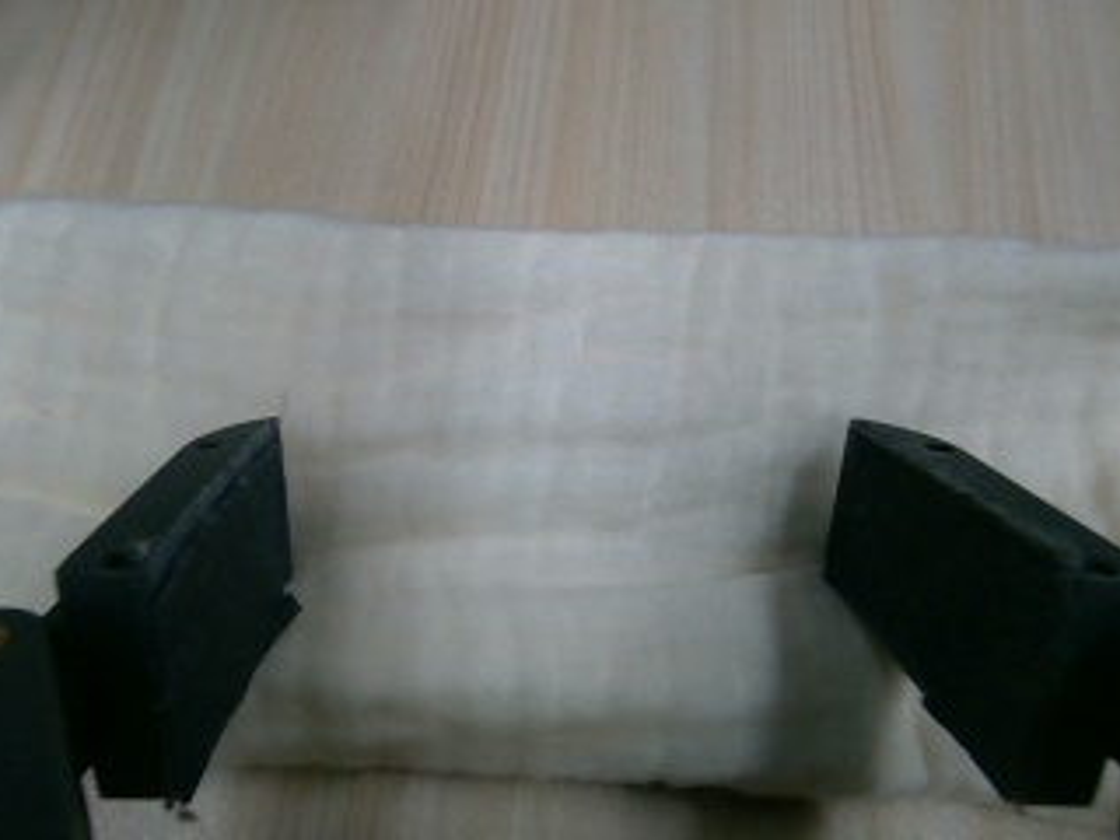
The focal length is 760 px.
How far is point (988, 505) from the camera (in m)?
0.070
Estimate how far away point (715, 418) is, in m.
0.117
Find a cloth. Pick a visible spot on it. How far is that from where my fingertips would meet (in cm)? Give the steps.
Where the fingertips would meet: pixel (558, 470), depth ≈ 11.4 cm
Cloth: pixel (568, 400), depth ≈ 11.8 cm
Ahead = object depth − fingertip depth = 11.8 − 11.4 = 0.4 cm
Right of the fingertips ≈ 0.2 cm
Down from the fingertips ≈ -1.1 cm
Distance = √(ahead² + right² + down²) = √(0.4² + 0.2² + (-1.1)²) = 1.2 cm
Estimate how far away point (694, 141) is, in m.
0.138
